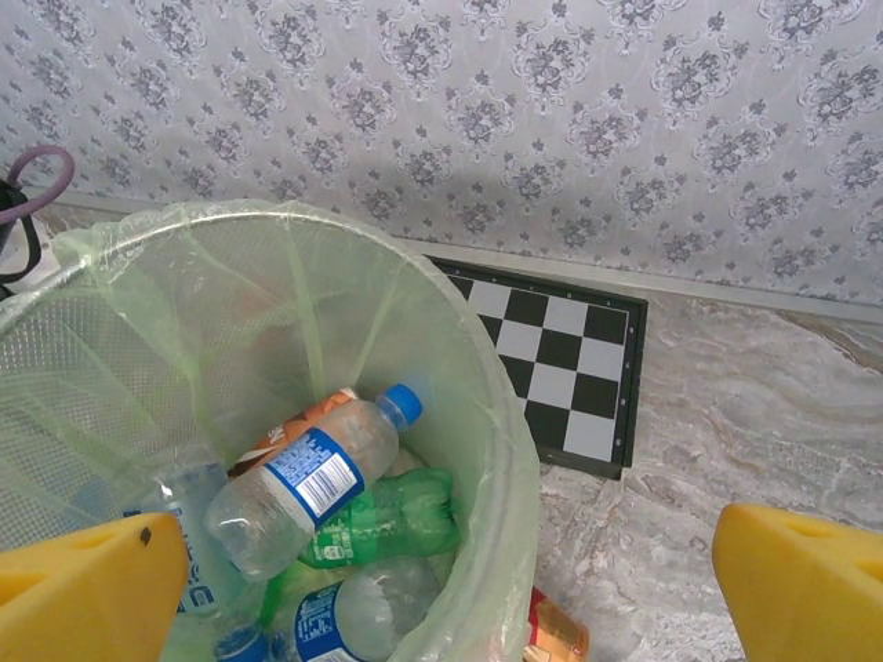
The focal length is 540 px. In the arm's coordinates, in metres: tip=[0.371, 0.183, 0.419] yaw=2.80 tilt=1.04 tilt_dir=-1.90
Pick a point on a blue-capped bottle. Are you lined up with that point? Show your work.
Blue-capped bottle: at (318, 476)
Going straight down, the gripper lands at: (461, 615)
Offset right in the picture ≈ -0.087 m
Offset up in the picture ≈ 0.092 m
Picture right, in the arm's axes = (cos(yaw), sin(yaw)) = (cos(2.80), sin(2.80)) = (-0.942, 0.335)
Picture up, in the arm's axes = (-sin(yaw), cos(yaw)) = (-0.335, -0.942)
Move = offset right × picture right + offset up × picture up = -0.087 × (-0.942, 0.335) + 0.092 × (-0.335, -0.942) = (0.051, -0.116) m
Goal = tip + move = (0.371, 0.183) + (0.051, -0.116) = (0.422, 0.067) m
Length of the move = √(0.051² + (-0.116)²) = 0.127 m
Lined up (within 0.02 m)? 0.127 ≥ 0.02, so no
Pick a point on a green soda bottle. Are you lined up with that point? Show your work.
Green soda bottle: at (395, 517)
Going straight down, the gripper lands at: (461, 615)
Offset right in the picture ≈ -0.046 m
Offset up in the picture ≈ 0.081 m
Picture right, in the arm's axes = (cos(yaw), sin(yaw)) = (cos(2.80), sin(2.80)) = (-0.942, 0.335)
Picture up, in the arm's axes = (-sin(yaw), cos(yaw)) = (-0.335, -0.942)
Move = offset right × picture right + offset up × picture up = -0.046 × (-0.942, 0.335) + 0.081 × (-0.335, -0.942) = (0.016, -0.092) m
Goal = tip + move = (0.371, 0.183) + (0.016, -0.092) = (0.387, 0.091) m
Length of the move = √(0.016² + (-0.092)²) = 0.093 m
Lined up (within 0.02 m)? 0.093 ≥ 0.02, so no
